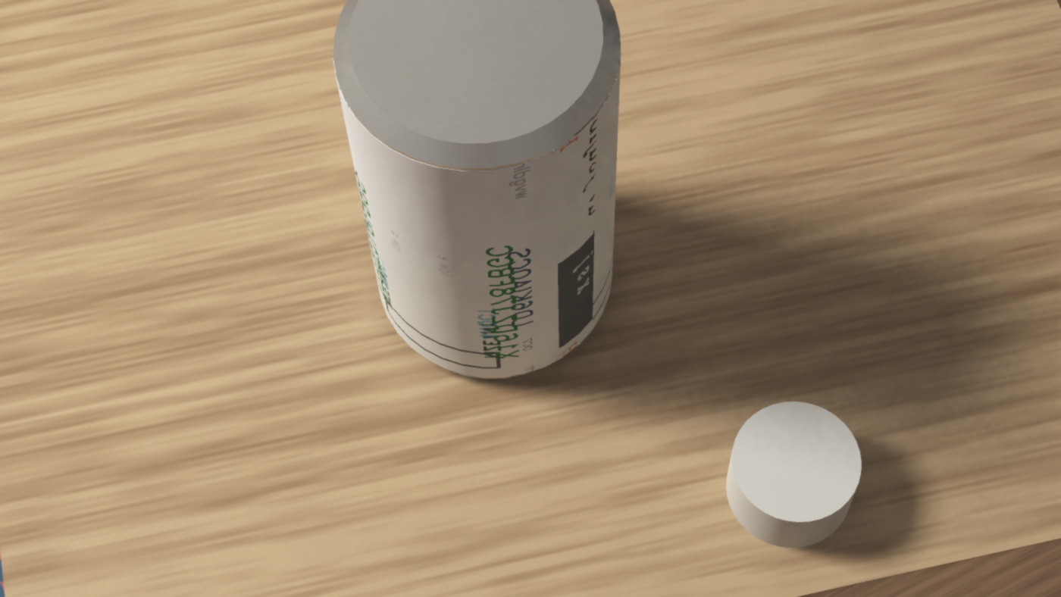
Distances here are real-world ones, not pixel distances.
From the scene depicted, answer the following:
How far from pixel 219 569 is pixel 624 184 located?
160 mm

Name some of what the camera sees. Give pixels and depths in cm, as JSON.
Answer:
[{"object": "cylinder", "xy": [793, 474], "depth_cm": 49.2}]

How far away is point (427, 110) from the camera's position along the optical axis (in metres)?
0.42

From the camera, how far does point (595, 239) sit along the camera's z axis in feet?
1.58

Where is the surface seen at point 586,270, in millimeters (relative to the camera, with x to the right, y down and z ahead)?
(14, -7, 491)

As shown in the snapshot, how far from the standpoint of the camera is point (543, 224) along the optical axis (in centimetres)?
45.2

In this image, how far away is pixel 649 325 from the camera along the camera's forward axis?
0.54 metres

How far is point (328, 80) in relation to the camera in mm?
573

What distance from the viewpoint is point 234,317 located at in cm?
53.8

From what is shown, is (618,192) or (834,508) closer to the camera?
(834,508)

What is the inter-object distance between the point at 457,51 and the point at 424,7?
14mm

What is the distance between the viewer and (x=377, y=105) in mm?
425

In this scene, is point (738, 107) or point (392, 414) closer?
point (392, 414)

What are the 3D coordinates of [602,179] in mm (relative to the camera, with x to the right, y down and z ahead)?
(17, -29, 460)

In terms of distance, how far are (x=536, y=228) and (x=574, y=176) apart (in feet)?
0.06

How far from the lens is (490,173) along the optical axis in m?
0.42

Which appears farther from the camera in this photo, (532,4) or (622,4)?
(622,4)

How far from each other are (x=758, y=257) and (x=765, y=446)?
0.227ft
